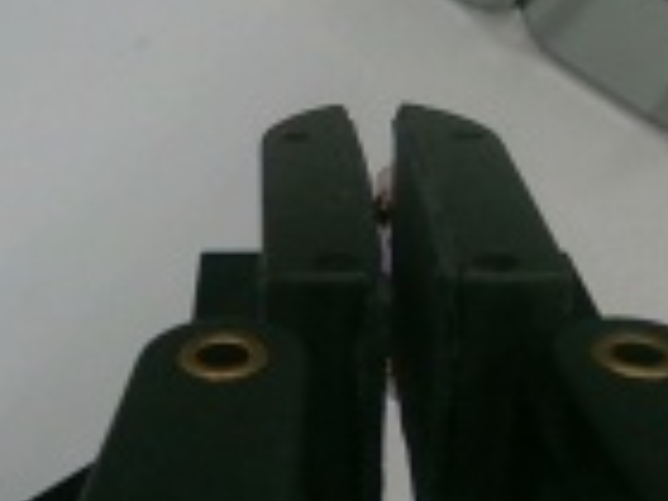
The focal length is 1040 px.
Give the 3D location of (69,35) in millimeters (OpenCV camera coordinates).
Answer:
(-74, -59, 284)

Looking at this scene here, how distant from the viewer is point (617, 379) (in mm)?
74

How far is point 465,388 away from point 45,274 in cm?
18.8

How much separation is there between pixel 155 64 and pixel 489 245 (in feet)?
0.690

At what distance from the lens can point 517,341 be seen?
0.277ft

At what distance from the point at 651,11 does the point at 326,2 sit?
0.091 meters

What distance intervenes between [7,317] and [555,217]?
0.139m

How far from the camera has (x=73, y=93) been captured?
277mm

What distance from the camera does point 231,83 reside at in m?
0.280

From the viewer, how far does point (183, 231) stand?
26.1cm

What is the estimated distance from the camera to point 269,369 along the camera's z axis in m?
0.075

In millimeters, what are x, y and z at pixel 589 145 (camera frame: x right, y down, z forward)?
(67, -28, 275)

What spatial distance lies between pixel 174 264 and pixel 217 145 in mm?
36

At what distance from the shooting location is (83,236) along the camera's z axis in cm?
25.9

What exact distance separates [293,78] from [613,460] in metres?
0.224

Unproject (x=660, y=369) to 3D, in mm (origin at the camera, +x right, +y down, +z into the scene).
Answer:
(24, 9, 76)

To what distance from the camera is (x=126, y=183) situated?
0.266 m

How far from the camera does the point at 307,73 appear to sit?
28.1 cm
